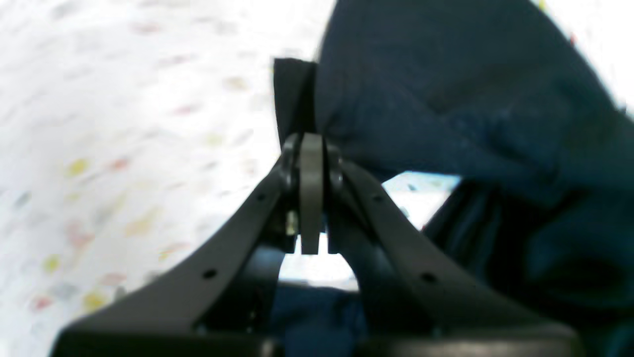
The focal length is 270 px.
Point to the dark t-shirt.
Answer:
[446, 99]

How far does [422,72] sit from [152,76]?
193 mm

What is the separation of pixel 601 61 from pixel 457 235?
20.9 cm

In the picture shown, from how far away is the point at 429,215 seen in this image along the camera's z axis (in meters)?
0.204

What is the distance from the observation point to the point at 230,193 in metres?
0.195

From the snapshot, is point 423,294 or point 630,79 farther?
point 630,79

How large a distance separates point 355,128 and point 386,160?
3.3 cm

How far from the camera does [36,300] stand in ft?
0.593

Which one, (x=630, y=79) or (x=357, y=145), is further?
(x=630, y=79)

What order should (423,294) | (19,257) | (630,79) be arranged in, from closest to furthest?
1. (423,294)
2. (19,257)
3. (630,79)

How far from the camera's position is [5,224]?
0.177 metres

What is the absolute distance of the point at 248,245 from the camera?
64mm

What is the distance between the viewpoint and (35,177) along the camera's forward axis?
0.180 metres

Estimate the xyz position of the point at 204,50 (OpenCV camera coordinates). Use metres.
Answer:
(-0.081, -0.092, 0.194)

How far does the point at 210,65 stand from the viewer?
0.194 meters

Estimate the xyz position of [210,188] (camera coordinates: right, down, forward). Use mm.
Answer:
(-76, 7, 193)

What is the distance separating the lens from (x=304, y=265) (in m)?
0.196

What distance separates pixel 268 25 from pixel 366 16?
73 mm
